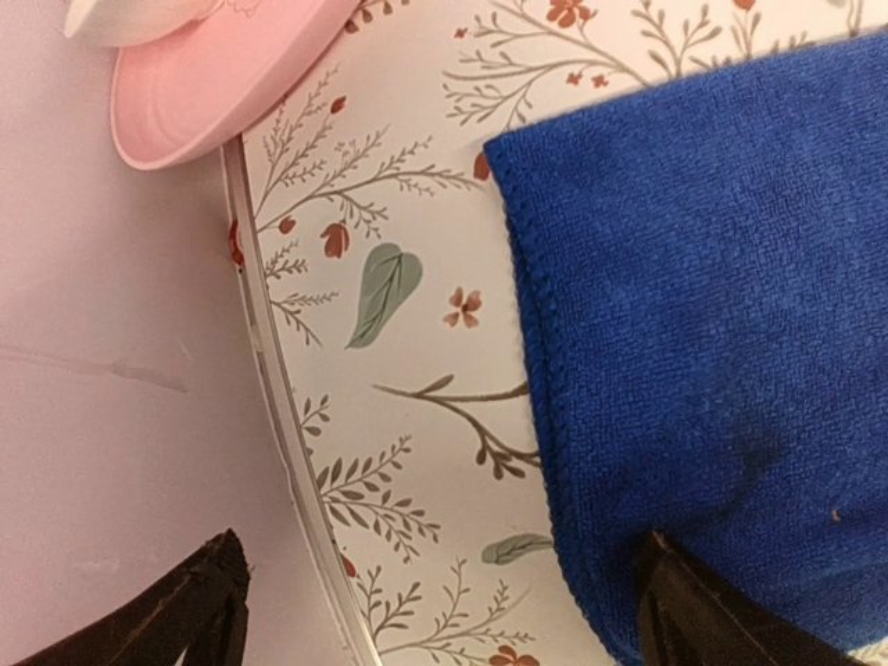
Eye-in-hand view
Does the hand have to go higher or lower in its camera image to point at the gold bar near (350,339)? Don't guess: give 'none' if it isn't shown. none
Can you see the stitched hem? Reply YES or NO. YES
